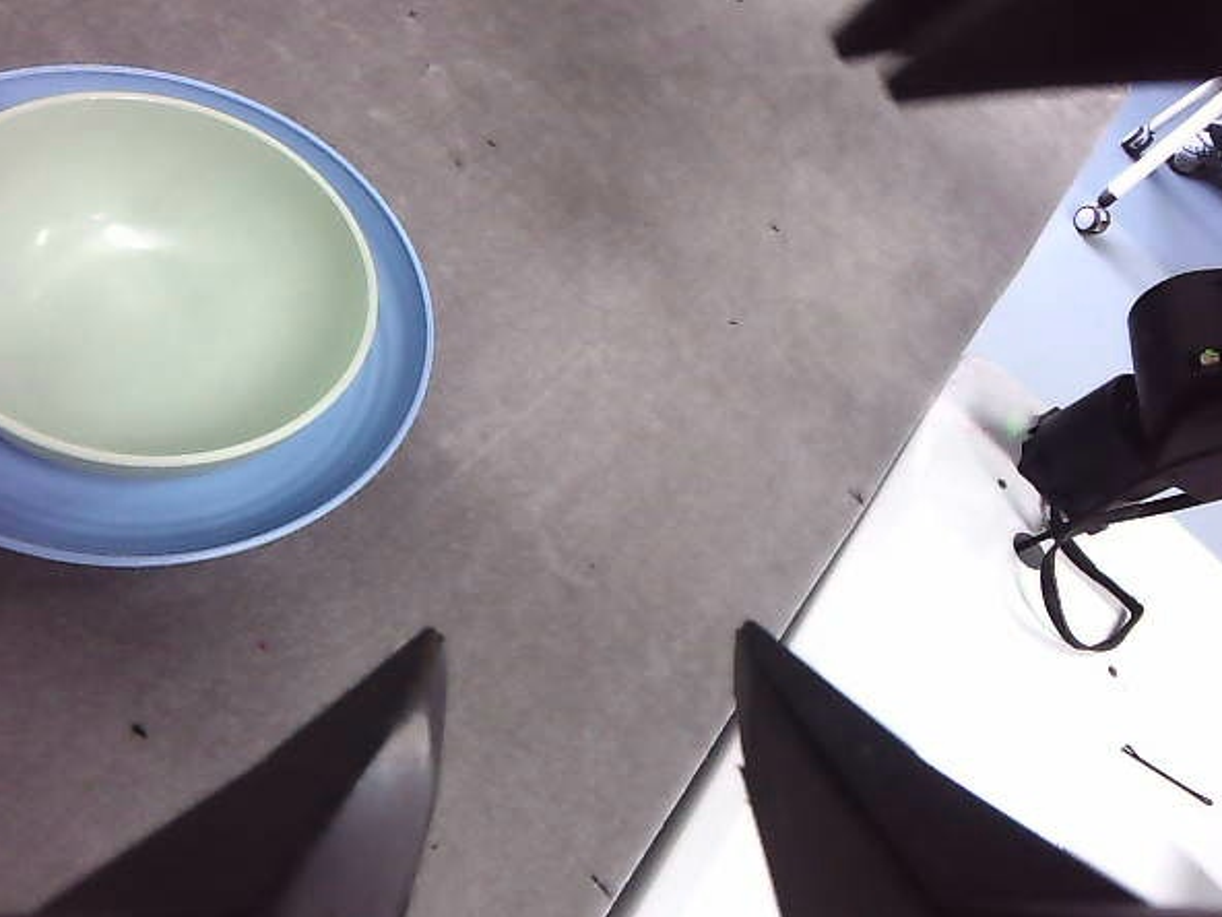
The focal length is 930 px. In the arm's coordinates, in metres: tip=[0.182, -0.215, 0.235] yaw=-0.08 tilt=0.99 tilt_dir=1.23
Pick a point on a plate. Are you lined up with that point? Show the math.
Plate: pixel (174, 511)
Going straight down, the gripper lands at: (349, 882)
Error right in the picture ~ -0.071 m
Error up in the picture ~ 0.090 m
Picture right, in the arm's axes = (cos(yaw), sin(yaw)) = (cos(-0.08), sin(-0.08)) = (0.997, -0.080)
Picture up, in the arm's axes = (-sin(yaw), cos(yaw)) = (0.080, 0.997)
Move = error right * picture right + error up * picture up = -0.071 * (0.997, -0.080) + 0.090 * (0.080, 0.997) = (-0.064, 0.095) m
Target = tip + move = (0.182, -0.215) + (-0.064, 0.095) = (0.118, -0.120) m
Length of the move = sqrt((-0.064)**2 + 0.095**2) = 0.115 m
Lined up (within 0.02 m)? 0.115 >= 0.02, so no
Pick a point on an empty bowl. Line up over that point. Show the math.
Empty bowl: pixel (137, 273)
Going straight down, the gripper lands at: (349, 882)
Error right in the picture ~ -0.105 m
Error up in the picture ~ 0.187 m
Picture right, in the arm's axes = (cos(yaw), sin(yaw)) = (cos(-0.08), sin(-0.08)) = (0.997, -0.080)
Picture up, in the arm's axes = (-sin(yaw), cos(yaw)) = (0.080, 0.997)
Move = error right * picture right + error up * picture up = -0.105 * (0.997, -0.080) + 0.187 * (0.080, 0.997) = (-0.090, 0.195) m
Target = tip + move = (0.182, -0.215) + (-0.090, 0.195) = (0.092, -0.020) m
Length of the move = sqrt((-0.090)**2 + 0.195**2) = 0.215 m
Lined up already (within 0.02 m)? 0.215 >= 0.02, so no
